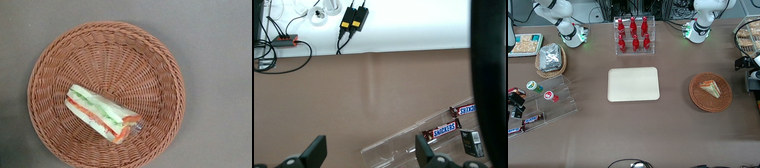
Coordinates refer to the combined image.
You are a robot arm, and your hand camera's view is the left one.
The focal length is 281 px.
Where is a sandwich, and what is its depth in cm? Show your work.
Pixel: (103, 112)
Opposite edges: (94, 130), (109, 100)
Span in pixels = sqrt((109 - 94)**2 + (130 - 100)**2) = 34 px
Physical span ~ 6.1 cm
Depth = focal length * physical span / span in pixels = 281 * 6.1 / 34 = 50.4 cm
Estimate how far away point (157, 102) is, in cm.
55.9
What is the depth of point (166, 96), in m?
0.542
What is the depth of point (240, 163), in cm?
61.1
